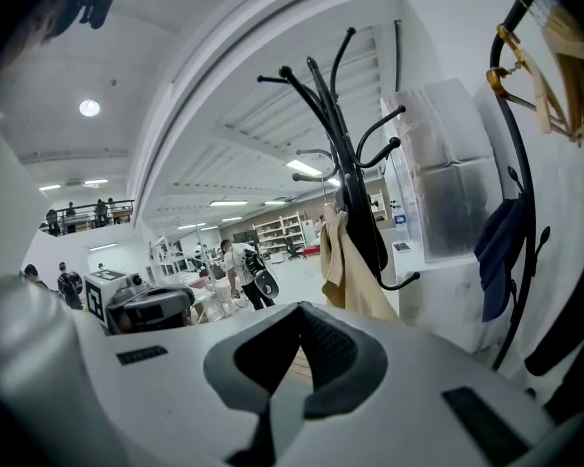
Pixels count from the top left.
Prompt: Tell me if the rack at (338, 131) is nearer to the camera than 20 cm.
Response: nope

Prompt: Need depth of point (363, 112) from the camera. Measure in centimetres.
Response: It's 169.7 cm away.

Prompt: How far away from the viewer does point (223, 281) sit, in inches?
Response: About 112.9 in.

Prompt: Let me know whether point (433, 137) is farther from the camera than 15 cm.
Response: yep

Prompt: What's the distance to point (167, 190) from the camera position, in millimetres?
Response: It's roughly 2553 mm from the lens.

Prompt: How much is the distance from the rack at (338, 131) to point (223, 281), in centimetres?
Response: I'd say 319.7 cm.

